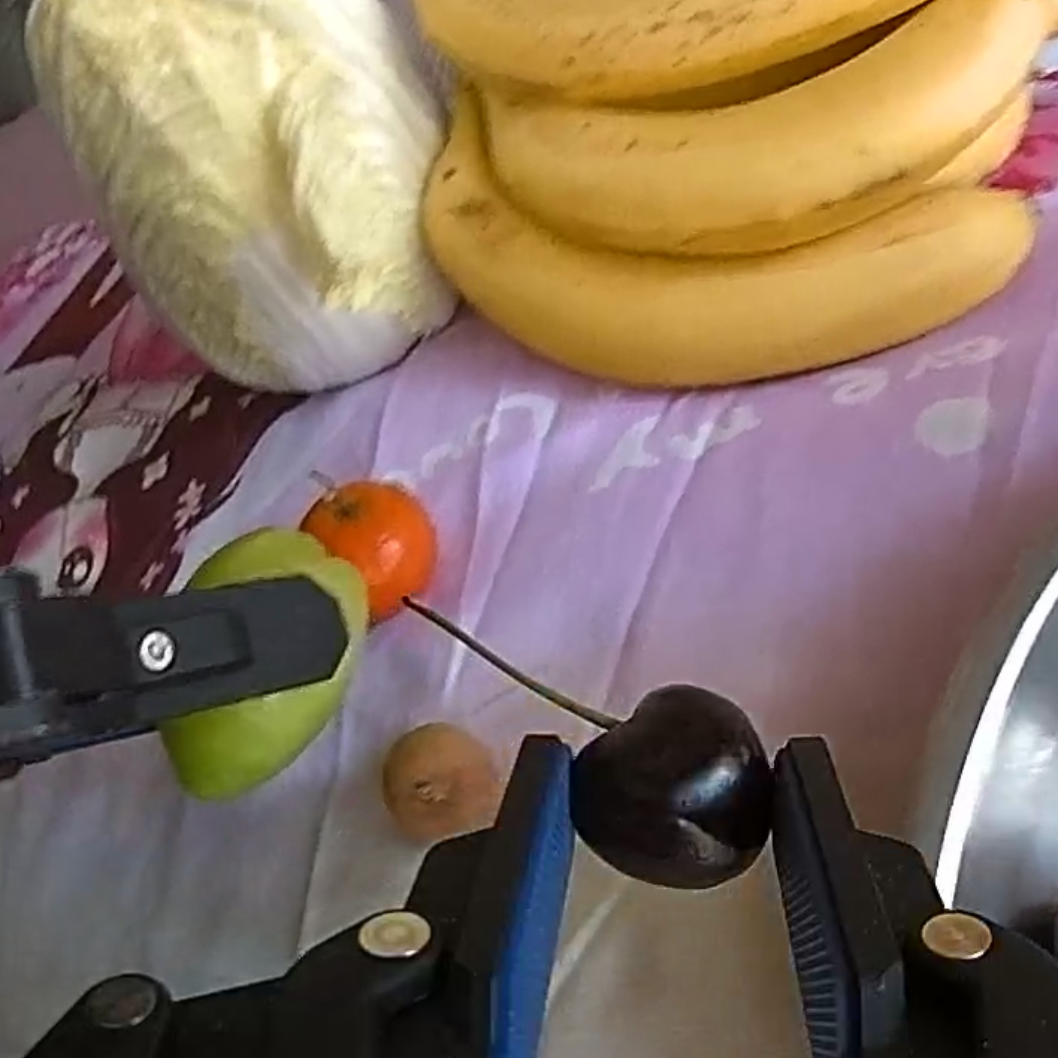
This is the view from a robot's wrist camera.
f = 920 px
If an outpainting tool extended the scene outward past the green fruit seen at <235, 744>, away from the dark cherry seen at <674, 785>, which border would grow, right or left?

Left

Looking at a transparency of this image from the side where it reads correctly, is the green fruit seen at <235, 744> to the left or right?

Left

